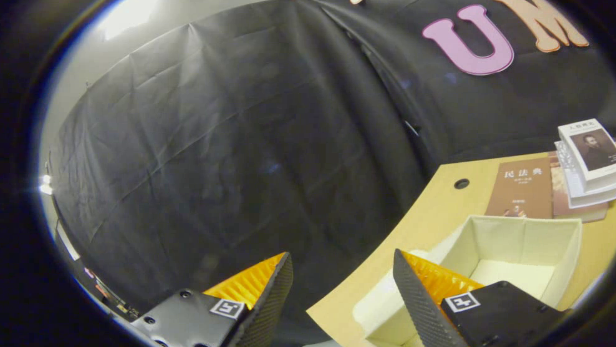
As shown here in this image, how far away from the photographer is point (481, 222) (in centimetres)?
22.1

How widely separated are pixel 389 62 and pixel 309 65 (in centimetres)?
36.2

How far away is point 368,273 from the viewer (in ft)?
1.702

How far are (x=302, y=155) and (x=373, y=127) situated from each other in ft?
1.117

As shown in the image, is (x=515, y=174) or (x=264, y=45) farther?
(x=264, y=45)

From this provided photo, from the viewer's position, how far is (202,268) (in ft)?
1.967

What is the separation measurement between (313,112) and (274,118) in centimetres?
16.0

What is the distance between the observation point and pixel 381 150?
83.6cm

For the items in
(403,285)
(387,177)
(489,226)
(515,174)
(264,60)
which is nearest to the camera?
(403,285)

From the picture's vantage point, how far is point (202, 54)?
2.102ft

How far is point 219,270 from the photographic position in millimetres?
618

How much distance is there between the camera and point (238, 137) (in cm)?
68.2

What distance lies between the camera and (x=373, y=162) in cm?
83.5

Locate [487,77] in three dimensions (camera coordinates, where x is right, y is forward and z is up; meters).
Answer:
(0.622, 0.436, 0.415)

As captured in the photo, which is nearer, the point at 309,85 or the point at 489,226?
the point at 489,226

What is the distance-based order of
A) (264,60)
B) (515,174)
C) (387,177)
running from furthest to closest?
(387,177) > (264,60) > (515,174)

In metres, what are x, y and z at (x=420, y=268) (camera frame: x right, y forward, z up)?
(0.066, 0.098, -0.067)

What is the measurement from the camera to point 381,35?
0.676m

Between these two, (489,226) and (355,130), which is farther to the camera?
(355,130)

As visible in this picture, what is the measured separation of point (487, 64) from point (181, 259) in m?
1.369

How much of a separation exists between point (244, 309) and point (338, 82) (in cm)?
91.3

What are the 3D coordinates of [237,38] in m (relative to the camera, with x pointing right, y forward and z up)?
(-0.352, 0.685, 0.685)

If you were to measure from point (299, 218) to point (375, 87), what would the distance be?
27.65 inches
